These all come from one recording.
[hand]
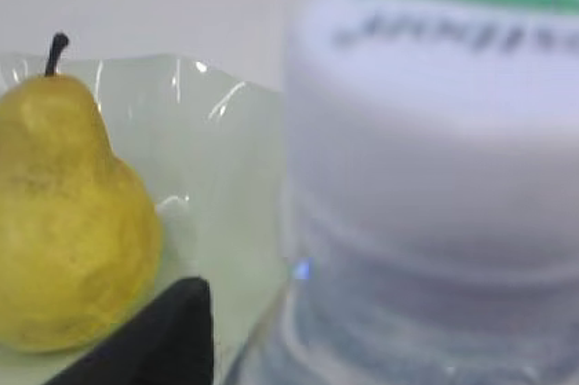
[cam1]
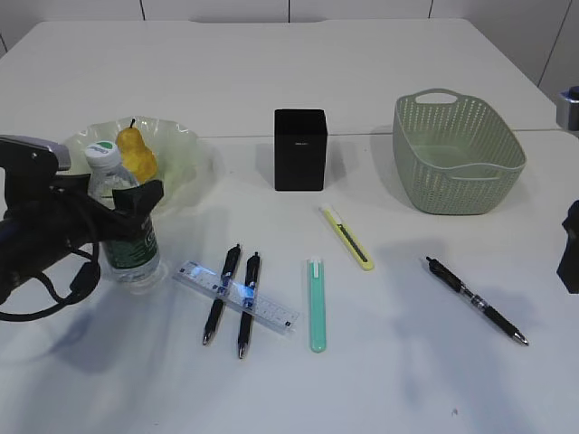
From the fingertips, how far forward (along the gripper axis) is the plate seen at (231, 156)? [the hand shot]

Approximately 18 cm

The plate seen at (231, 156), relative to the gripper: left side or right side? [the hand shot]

Left

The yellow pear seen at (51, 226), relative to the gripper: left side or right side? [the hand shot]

Left

